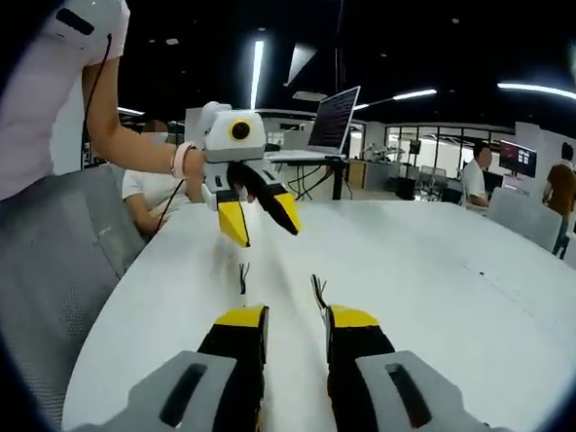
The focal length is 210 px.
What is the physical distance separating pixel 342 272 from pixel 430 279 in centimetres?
14.4

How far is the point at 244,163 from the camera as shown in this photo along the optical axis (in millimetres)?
251

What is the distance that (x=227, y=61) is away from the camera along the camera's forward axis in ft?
9.732

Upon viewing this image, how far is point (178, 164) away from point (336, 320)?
301mm

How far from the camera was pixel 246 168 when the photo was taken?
0.246 metres

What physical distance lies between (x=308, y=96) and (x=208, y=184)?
17.932 feet

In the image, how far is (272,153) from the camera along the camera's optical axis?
71.4 cm

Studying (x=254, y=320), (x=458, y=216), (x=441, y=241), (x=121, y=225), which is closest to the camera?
(x=254, y=320)

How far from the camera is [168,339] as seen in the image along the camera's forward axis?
0.147m

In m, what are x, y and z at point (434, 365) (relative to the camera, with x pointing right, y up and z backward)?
(0.136, -0.140, -0.117)

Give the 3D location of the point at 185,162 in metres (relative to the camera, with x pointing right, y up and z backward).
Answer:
(-0.158, 0.083, -0.282)

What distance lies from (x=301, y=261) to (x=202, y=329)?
17.9 centimetres

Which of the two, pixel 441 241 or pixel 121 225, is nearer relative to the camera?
pixel 121 225

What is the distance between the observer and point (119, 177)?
701 millimetres

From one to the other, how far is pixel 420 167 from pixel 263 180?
19.211 feet

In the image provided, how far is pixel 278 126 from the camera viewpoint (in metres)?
5.611

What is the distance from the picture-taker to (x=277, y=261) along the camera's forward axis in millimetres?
305

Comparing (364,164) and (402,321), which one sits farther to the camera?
(364,164)

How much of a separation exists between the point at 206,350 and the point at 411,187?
16.273ft

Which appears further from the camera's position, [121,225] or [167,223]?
[167,223]

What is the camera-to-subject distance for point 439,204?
2.472 ft

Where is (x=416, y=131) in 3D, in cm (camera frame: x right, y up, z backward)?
(385.3, 255.1, -494.3)

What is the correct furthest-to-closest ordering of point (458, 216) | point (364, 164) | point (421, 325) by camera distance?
1. point (364, 164)
2. point (458, 216)
3. point (421, 325)
